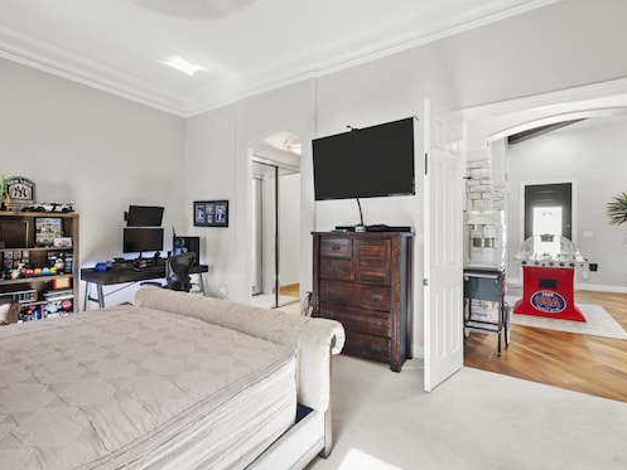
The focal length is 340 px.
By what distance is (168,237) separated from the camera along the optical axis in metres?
5.15

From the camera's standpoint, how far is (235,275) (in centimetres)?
479

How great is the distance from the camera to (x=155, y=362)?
1401 mm

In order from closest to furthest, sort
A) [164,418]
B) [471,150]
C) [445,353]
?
[164,418] → [445,353] → [471,150]

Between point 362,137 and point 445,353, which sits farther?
point 362,137

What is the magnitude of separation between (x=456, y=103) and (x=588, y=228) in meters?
5.81

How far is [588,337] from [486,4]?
3.70 metres

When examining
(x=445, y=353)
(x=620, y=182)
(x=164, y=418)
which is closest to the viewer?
(x=164, y=418)

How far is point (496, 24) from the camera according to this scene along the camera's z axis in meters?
2.96

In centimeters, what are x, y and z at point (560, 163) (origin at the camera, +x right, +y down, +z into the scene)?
(514, -150, 719)

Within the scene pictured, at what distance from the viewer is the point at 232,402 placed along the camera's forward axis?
129 centimetres

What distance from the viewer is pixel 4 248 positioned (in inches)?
133

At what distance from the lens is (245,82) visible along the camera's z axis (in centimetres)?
456

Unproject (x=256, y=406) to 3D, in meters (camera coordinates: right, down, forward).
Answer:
(-0.24, 0.71, 1.41)

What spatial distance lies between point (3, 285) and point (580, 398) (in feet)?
17.4

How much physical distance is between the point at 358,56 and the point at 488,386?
3.40 meters

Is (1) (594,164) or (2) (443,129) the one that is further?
(1) (594,164)

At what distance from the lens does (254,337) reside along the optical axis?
71.8 inches

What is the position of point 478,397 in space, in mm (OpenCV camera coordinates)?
(1223, 1206, 2541)

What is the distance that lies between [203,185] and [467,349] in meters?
4.13

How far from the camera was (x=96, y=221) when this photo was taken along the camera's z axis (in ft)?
14.2

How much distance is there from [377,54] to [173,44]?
7.35 feet
